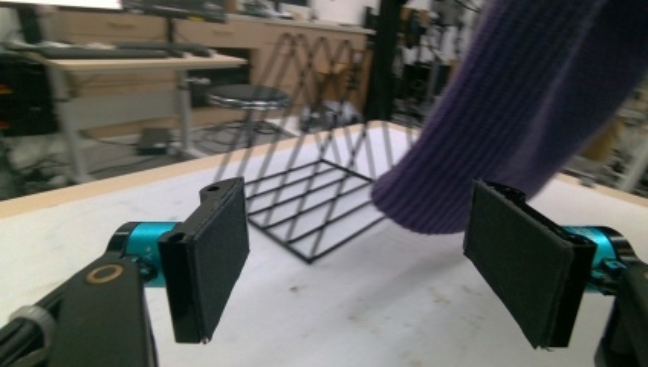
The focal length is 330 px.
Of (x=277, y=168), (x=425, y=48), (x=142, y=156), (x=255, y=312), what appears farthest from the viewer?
(x=425, y=48)

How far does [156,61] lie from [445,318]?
55.65 inches

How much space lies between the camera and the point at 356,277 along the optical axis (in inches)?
11.04

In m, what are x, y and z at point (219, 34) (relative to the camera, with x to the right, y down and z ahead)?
(-0.758, -1.075, 2.388)

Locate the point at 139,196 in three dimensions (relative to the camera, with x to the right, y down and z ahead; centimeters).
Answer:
(-20.5, 1.5, 36.7)

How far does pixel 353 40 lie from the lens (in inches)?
130.18

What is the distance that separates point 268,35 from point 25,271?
2746 millimetres

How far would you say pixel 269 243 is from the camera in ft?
1.02

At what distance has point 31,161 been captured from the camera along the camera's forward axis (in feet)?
5.88

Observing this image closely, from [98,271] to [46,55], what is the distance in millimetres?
1491

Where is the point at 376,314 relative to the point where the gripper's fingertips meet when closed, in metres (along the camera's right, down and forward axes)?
(0.030, 0.090, 0.132)

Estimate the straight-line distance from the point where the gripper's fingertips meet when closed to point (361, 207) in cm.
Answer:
28.1

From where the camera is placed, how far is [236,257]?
0.09 m

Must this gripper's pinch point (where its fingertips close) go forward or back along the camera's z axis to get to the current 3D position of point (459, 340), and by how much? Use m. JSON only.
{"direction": "forward", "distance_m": 0.118}

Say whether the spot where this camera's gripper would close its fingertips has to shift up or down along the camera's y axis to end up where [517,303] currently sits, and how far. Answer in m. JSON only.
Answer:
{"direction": "down", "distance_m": 0.021}

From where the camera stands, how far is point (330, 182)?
0.44 meters

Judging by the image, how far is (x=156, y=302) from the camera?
0.779ft

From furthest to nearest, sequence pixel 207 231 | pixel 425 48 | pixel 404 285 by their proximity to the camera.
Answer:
pixel 425 48
pixel 404 285
pixel 207 231

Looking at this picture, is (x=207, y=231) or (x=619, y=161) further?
(x=619, y=161)

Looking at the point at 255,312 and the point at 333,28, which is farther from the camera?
the point at 333,28

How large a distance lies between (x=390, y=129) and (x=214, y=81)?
2145mm

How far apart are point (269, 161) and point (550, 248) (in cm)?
44.2

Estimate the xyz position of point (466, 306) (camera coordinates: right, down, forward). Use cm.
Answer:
(11.3, 9.8, 26.2)

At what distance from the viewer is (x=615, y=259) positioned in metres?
0.07

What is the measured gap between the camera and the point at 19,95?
197.7 cm

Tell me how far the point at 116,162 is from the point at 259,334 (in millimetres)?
2037

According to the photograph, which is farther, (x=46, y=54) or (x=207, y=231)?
(x=46, y=54)
